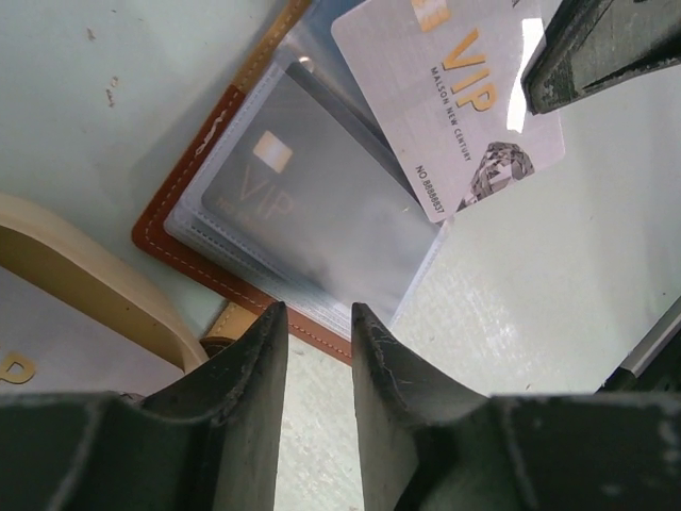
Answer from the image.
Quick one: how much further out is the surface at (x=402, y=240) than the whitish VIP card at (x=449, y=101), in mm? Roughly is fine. Measured from the camera, the surface at (x=402, y=240) sits behind the whitish VIP card at (x=449, y=101) by 28 mm.
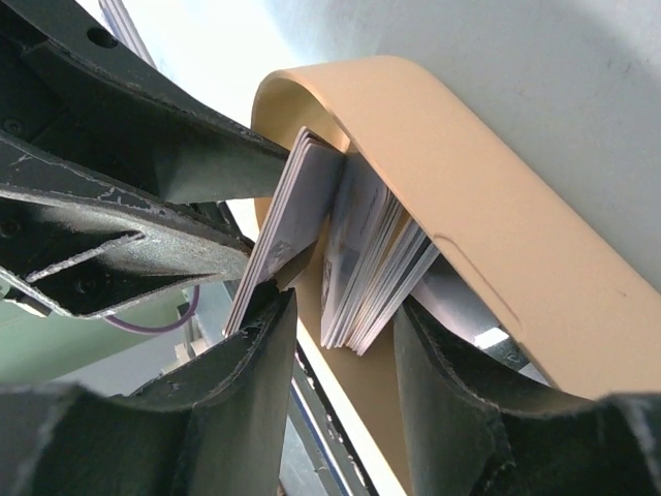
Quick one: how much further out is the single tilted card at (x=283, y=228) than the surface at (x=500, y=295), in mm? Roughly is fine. Measured from the camera, the single tilted card at (x=283, y=228) sits behind the surface at (x=500, y=295) by 37 mm.
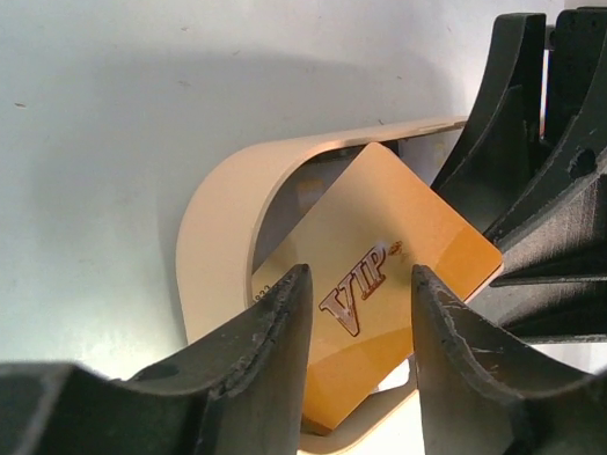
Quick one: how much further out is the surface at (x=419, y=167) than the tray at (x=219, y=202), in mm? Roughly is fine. Measured from the camera, the surface at (x=419, y=167) sits behind the tray at (x=219, y=202) by 80 mm.
